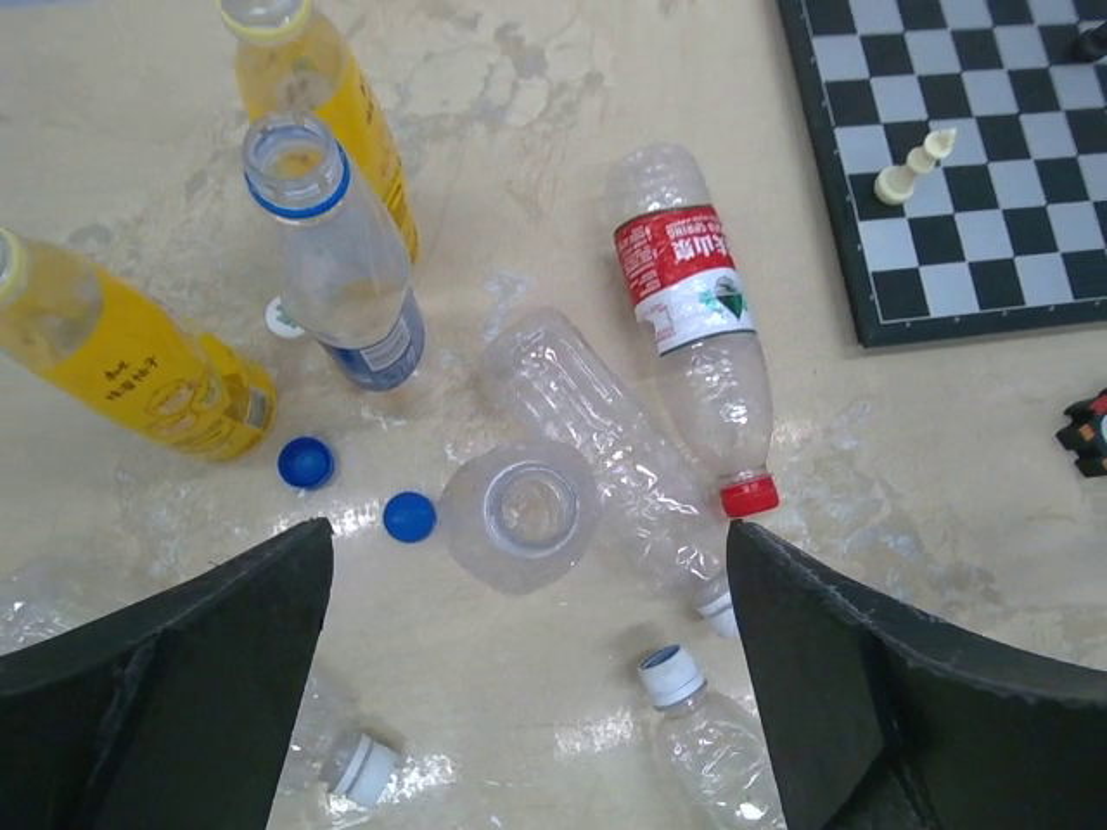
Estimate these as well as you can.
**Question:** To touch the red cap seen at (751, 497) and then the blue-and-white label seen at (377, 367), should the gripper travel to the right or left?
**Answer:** Left

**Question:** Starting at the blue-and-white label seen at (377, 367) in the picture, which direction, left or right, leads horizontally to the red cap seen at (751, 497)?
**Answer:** Right

